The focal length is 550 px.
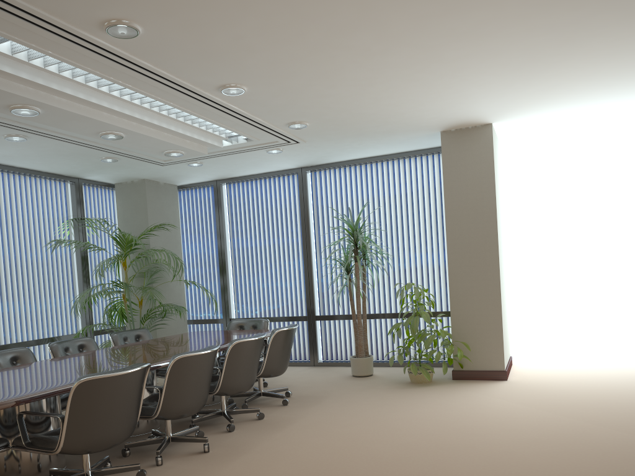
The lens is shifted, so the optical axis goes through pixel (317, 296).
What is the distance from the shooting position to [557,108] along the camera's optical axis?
5.95 metres

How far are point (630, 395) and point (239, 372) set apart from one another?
3872 mm

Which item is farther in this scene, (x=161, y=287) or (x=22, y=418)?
(x=161, y=287)

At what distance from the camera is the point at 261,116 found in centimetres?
557

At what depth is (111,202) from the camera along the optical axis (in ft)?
28.7

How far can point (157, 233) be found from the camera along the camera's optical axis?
28.2 feet

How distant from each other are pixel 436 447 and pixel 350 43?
3.09 meters

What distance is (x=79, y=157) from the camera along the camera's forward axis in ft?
22.3

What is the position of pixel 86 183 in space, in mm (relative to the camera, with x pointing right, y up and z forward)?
(-3444, 1676, 8153)

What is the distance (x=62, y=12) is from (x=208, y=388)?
9.46 feet

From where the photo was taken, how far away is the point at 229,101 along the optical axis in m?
5.04

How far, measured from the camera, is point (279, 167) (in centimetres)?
820

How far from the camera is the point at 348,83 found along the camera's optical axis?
4.77 metres

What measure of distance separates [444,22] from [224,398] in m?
3.76

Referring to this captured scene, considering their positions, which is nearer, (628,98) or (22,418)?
(22,418)

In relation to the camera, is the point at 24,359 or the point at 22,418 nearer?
the point at 22,418

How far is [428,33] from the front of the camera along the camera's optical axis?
12.6ft

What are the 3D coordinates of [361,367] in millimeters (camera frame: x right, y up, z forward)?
(581, -954, 7270)

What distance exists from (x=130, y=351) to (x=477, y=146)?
14.9 ft

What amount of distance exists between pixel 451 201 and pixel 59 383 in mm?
4774

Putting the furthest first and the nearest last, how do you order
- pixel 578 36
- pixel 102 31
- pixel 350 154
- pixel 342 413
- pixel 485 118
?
1. pixel 350 154
2. pixel 485 118
3. pixel 342 413
4. pixel 578 36
5. pixel 102 31

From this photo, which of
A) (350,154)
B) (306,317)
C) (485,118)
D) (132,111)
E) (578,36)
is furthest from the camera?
(306,317)

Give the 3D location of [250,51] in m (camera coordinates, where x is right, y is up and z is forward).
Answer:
(-0.48, 1.77, 3.95)
